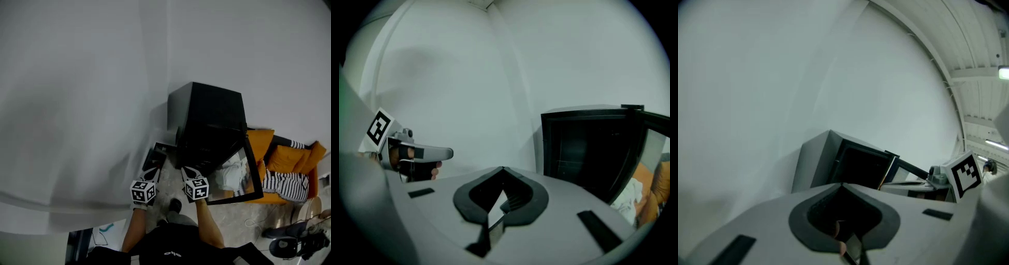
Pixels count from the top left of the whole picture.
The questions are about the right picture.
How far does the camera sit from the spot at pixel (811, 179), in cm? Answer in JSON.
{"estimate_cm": 75.3}
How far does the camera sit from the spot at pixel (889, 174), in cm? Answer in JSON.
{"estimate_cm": 49.9}
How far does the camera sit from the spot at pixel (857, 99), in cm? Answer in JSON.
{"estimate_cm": 76.1}
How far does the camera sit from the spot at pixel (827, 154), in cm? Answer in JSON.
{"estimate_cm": 56.1}
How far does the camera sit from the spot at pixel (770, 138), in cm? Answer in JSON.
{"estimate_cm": 39.1}
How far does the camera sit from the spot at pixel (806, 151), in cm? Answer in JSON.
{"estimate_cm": 70.4}
